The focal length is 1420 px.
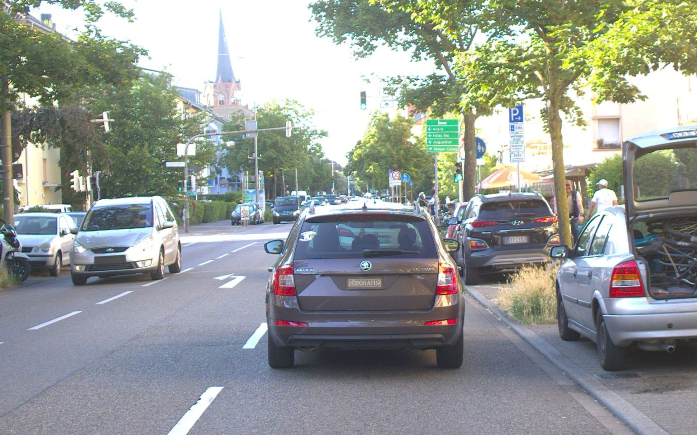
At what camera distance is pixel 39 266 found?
3026 cm

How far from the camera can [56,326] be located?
58.6ft

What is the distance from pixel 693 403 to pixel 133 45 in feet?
67.2

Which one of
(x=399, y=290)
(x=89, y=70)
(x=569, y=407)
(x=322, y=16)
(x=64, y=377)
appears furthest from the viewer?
(x=322, y=16)

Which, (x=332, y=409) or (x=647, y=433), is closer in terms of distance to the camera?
(x=647, y=433)

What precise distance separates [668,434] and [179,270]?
21.0 meters

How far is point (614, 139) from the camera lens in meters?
77.1

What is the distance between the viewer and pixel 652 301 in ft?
37.9

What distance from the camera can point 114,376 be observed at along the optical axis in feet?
40.1

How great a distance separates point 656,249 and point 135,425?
4.96 metres

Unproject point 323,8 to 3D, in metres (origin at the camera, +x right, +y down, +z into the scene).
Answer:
(-0.62, -5.20, 35.51)

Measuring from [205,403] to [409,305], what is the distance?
190 cm

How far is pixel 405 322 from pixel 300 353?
3.87 ft

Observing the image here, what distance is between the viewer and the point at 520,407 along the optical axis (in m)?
10.3

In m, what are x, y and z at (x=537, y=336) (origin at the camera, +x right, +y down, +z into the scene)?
(2.05, 1.29, 15.44)

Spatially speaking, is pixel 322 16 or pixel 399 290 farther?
pixel 322 16

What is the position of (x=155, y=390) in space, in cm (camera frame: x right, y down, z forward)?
(-155, 138, 1139)

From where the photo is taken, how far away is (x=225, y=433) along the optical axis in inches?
366

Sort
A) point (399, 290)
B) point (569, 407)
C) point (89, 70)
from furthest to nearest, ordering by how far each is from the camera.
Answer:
point (89, 70), point (399, 290), point (569, 407)

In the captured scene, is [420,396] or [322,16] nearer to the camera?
[420,396]

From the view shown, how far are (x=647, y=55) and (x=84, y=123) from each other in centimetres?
3811

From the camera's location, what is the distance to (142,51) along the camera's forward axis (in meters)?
30.7

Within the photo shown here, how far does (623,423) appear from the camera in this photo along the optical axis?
9641mm
